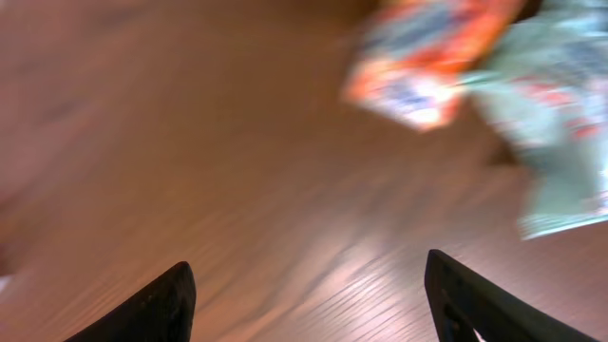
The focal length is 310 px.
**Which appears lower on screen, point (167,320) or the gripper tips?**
point (167,320)

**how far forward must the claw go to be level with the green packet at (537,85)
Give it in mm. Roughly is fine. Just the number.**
76

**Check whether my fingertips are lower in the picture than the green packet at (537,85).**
yes

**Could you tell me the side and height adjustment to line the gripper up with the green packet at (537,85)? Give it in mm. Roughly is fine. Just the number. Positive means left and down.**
(-110, -47)

